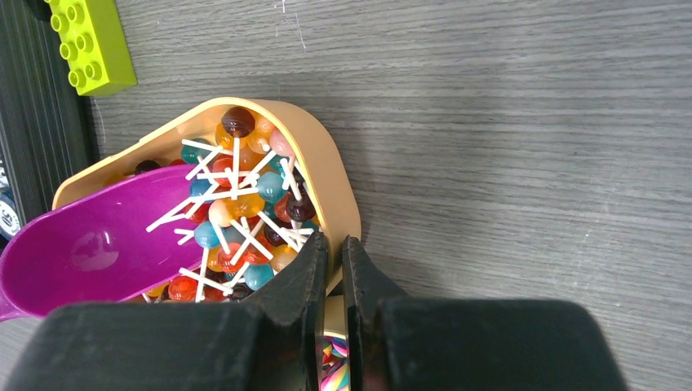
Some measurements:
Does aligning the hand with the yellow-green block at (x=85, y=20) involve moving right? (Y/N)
N.
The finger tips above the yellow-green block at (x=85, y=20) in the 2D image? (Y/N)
N.
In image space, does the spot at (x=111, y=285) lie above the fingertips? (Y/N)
N.
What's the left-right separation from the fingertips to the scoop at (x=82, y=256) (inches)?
left by 5
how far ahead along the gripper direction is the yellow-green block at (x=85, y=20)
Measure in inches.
5
